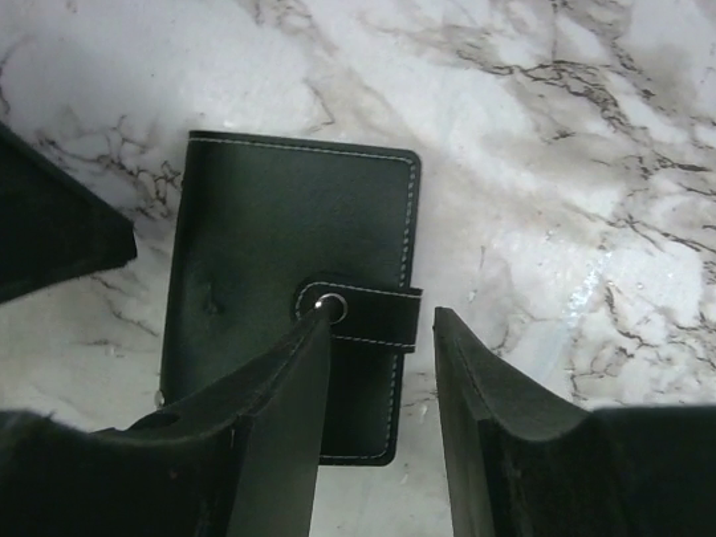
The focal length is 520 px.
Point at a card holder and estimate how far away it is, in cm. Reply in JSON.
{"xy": [293, 226], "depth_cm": 16.7}
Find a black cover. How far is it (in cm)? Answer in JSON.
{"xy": [45, 232], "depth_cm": 12.8}
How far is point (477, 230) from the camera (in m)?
0.19
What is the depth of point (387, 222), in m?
0.17
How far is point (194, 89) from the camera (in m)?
0.18
